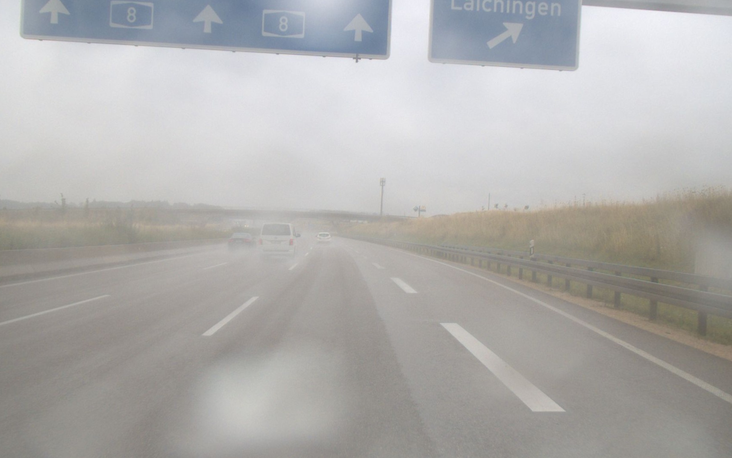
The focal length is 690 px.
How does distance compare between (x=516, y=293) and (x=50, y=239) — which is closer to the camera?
(x=516, y=293)

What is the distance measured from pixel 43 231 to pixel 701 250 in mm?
22709

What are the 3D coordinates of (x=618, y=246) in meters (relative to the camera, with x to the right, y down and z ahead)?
(10.16, 0.66, 27.79)

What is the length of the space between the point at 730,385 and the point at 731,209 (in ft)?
62.1

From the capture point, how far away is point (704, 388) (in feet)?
22.2

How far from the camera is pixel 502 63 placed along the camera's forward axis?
57.4 feet

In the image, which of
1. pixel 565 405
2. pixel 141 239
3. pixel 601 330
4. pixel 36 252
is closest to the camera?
pixel 565 405

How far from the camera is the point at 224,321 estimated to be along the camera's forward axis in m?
11.6

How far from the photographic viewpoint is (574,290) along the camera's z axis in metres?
19.5

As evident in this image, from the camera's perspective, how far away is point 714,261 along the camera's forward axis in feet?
63.2

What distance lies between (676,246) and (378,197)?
38.8 ft

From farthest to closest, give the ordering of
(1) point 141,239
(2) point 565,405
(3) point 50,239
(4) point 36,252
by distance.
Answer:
(1) point 141,239 > (3) point 50,239 > (4) point 36,252 > (2) point 565,405

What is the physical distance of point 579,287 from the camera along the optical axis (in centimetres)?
1957

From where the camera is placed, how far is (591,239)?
32.0 metres

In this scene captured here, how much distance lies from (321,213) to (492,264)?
17.8 metres

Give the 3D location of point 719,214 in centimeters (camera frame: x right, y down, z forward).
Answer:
(1228, -47, 2401)

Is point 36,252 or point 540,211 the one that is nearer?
point 540,211

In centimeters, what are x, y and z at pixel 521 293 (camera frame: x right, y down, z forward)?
(398, 157, 1759)

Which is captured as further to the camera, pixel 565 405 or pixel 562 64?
pixel 562 64

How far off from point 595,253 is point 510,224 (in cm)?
1352

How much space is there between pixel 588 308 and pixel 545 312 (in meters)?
1.39

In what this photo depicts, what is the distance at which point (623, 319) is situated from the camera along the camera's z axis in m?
12.6

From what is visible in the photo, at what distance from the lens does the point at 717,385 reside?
7.02 metres
